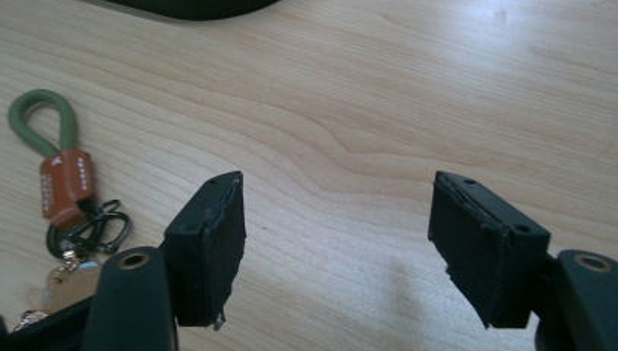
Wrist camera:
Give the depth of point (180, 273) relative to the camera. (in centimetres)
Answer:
6.8
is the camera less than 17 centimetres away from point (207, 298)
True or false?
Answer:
true
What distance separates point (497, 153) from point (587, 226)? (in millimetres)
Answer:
47
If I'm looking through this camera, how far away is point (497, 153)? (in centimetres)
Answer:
16.0
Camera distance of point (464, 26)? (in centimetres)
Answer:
20.7
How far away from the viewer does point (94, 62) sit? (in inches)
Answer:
8.7
